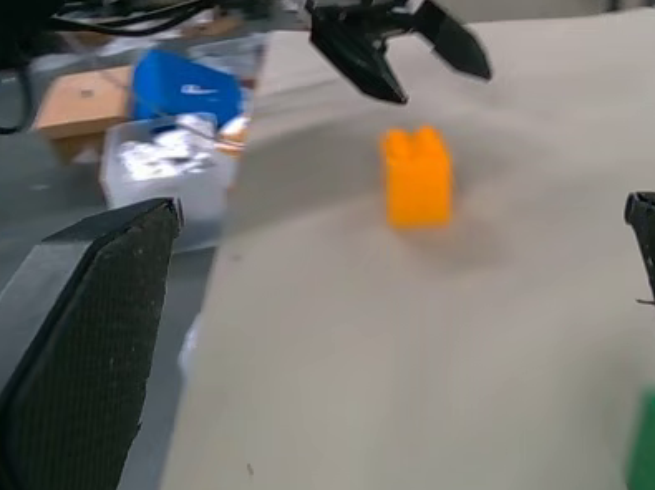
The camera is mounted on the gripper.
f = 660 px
Q1. What is the longest dimension of the orange-yellow cube? No need to be exact.
A1. about 5 cm

Q2. Jaw opening for the orange-yellow cube? No need to be exact.
A2. about 3 cm

Q3. Depth estimate for the orange-yellow cube, please. No need to be exact.
A3. about 32 cm

